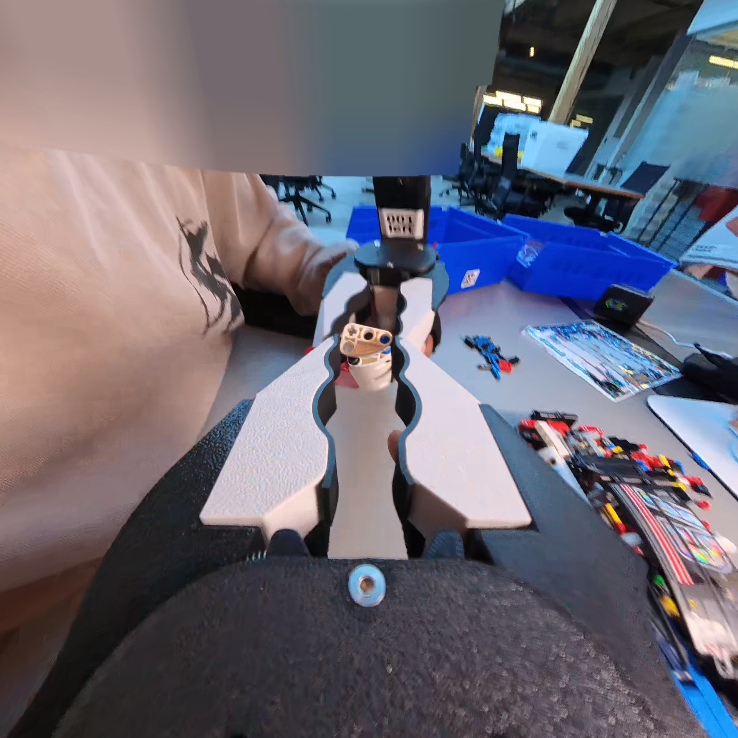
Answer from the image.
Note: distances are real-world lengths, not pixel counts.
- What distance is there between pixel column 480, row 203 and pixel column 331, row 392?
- ~195.2 inches.
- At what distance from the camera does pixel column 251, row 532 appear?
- ~2.4 inches.
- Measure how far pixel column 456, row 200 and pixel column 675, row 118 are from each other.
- ~115.0 inches.
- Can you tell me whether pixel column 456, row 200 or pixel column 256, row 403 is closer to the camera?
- Pixel column 256, row 403.
